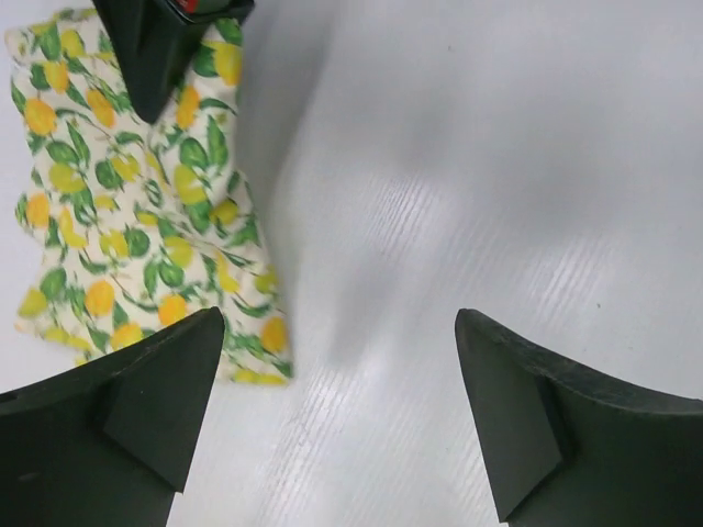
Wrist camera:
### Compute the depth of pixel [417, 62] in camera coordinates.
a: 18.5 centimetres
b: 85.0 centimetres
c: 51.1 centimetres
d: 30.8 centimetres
d

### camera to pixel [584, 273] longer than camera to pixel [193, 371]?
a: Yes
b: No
a

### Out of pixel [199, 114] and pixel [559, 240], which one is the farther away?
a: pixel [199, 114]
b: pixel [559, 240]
b

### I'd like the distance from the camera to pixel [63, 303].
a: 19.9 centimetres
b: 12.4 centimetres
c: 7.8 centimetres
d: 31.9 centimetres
d

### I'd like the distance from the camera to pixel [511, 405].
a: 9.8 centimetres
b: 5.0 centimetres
a

